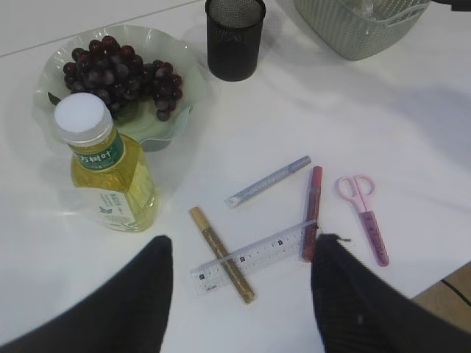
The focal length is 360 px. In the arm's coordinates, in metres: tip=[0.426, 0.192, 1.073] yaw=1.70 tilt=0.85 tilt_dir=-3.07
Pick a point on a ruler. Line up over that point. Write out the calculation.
Ruler: at (254, 256)
Where the gripper would land: (219, 325)
Gap right in the image ≈ 0.039 m
Gap up in the image ≈ 0.076 m
Image right, in the arm's axes = (cos(yaw), sin(yaw)) = (cos(1.70), sin(1.70)) = (-0.129, 0.992)
Image up, in the arm's axes = (-sin(yaw), cos(yaw)) = (-0.992, -0.129)
Move = gap right × image right + gap up × image up = 0.039 × (-0.129, 0.992) + 0.076 × (-0.992, -0.129) = (-0.080, 0.029) m
New position = tip + move = (0.426, 0.192) + (-0.080, 0.029) = (0.346, 0.221) m
Distance to move = √((-0.080)² + 0.029²) = 0.085 m
Lined up already (within 0.02 m)? 0.085 ≥ 0.02, so no
